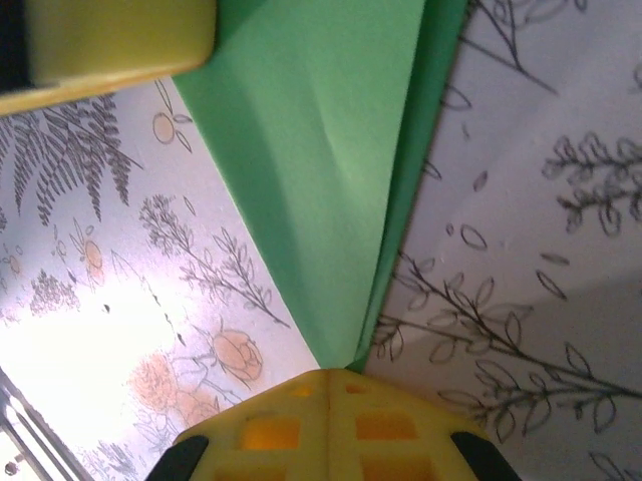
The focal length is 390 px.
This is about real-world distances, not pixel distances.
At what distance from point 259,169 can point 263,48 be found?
0.081 ft

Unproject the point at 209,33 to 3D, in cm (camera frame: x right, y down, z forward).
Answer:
(-2.4, -4.4, 8.2)

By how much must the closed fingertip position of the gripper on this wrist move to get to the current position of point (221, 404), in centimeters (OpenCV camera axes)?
(-3.4, 1.6, 3.0)

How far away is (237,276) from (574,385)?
77mm

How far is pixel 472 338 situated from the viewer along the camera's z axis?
72mm

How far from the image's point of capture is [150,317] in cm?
13.3

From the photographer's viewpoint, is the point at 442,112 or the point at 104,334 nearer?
the point at 442,112

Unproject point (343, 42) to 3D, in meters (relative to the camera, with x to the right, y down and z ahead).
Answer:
(0.003, -0.035, 0.069)

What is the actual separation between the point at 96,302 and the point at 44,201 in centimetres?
4.5

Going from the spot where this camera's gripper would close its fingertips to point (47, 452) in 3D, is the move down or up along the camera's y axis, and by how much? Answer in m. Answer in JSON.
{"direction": "down", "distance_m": 0.096}

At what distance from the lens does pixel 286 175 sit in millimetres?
83

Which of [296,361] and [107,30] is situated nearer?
[107,30]

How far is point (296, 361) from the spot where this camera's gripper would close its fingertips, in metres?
0.011

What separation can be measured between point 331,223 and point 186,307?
6.4 cm

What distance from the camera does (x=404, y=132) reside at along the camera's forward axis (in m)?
0.068

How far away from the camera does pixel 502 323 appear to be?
0.069 meters

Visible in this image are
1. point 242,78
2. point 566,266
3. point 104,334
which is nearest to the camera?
point 566,266

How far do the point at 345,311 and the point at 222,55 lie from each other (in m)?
0.062

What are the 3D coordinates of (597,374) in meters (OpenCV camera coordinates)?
(0.044, 0.022, 0.063)

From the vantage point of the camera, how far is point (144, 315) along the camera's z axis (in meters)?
0.134

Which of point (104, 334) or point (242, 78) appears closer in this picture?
point (242, 78)

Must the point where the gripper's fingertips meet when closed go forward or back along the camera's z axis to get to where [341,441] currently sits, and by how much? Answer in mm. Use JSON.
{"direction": "back", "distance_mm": 32}

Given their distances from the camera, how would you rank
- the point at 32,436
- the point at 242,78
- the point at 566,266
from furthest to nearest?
the point at 32,436 → the point at 242,78 → the point at 566,266

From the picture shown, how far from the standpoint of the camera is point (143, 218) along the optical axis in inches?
4.71

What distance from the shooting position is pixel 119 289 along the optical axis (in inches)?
5.48

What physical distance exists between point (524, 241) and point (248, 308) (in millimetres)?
69

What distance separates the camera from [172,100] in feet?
0.326
